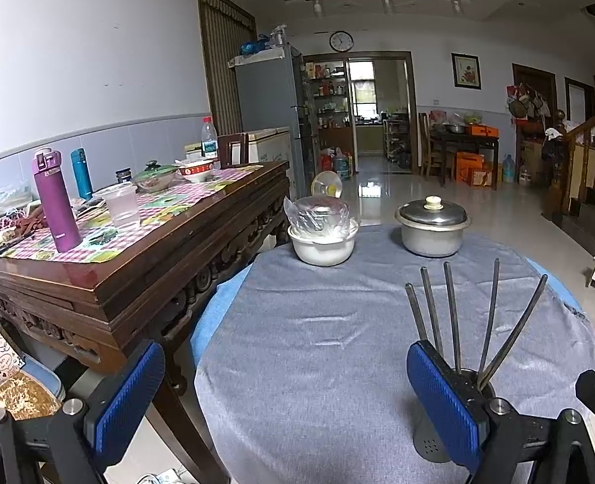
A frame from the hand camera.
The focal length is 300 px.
Now determine: the spot at x=479, y=147 or the spot at x=241, y=373, which is farther from the camera?
Answer:
the spot at x=479, y=147
Give me the range from the camera to the spot at x=415, y=275. (Unit: feet)
Answer:
2.2 feet
I want to know how far the spot at x=266, y=67 is from the camera. (Unit: feet)
Answer:
9.2 feet
